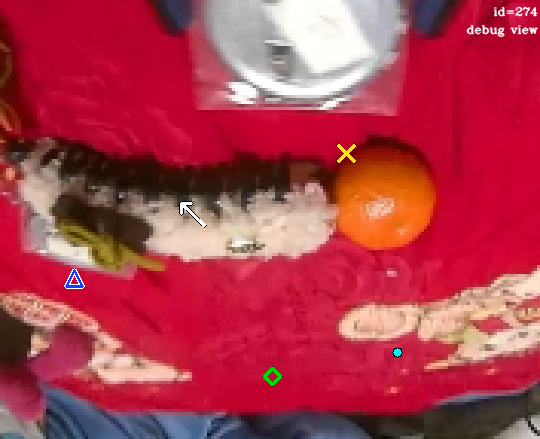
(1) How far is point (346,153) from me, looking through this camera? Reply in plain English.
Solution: It's 0.149 meters away.
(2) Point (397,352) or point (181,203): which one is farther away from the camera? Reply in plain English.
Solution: My answer is point (397,352).
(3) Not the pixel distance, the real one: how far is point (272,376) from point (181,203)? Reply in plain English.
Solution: Around 0.378 meters.
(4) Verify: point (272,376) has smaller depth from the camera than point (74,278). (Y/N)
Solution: N
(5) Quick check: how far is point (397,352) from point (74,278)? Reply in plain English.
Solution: About 0.293 meters, straight-line.
